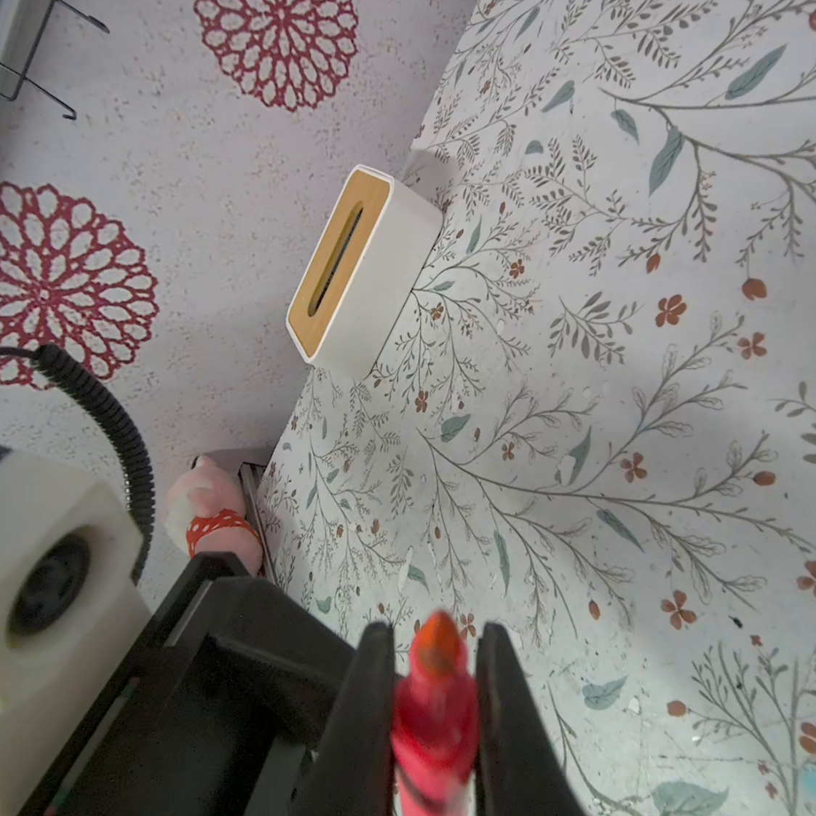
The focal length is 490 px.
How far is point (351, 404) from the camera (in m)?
0.498
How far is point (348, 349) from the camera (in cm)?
46.3
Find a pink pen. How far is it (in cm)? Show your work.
Pixel: (434, 702)
Endpoints: (394, 716), (478, 716)
Span in pixels = 478 - 394 = 84 px
Real span ≈ 1.2 cm
Distance from the camera = focal length · real span / span in pixels = 490 · 1.2 / 84 = 7.0 cm
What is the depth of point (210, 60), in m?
0.508
